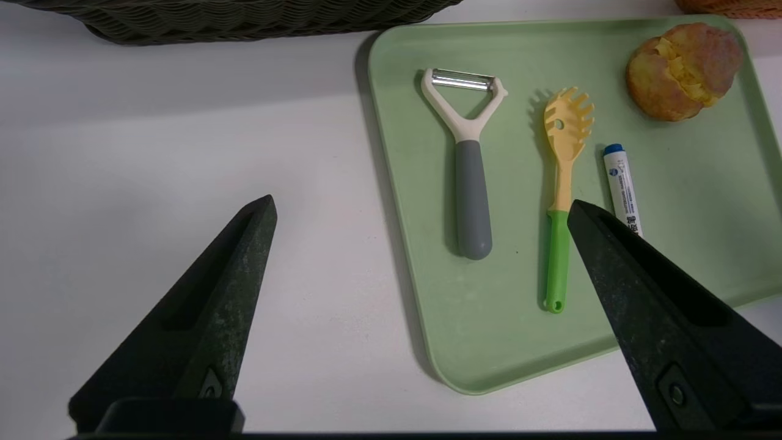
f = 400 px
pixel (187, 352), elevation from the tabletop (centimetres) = 19
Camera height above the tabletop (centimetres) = 27
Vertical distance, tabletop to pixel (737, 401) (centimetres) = 22
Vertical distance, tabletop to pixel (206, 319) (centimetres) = 18
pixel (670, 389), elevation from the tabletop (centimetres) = 20
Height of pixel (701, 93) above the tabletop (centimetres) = 4
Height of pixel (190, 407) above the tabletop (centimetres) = 20
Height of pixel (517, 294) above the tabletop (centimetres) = 0
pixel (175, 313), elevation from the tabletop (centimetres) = 18
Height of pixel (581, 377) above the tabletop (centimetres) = 0
